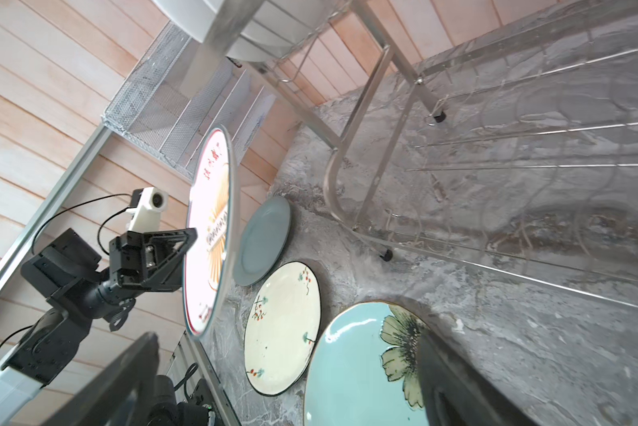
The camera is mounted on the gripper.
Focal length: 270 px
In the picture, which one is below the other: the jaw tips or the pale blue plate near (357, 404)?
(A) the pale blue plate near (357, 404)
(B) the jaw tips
(A)
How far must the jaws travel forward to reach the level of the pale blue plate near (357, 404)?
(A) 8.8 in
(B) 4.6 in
(B)
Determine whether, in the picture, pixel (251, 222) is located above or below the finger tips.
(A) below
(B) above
(B)
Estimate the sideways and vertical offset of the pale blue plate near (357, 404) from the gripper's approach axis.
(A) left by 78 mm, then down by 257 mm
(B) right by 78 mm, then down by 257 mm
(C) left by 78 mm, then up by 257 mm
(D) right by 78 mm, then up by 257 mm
(B)
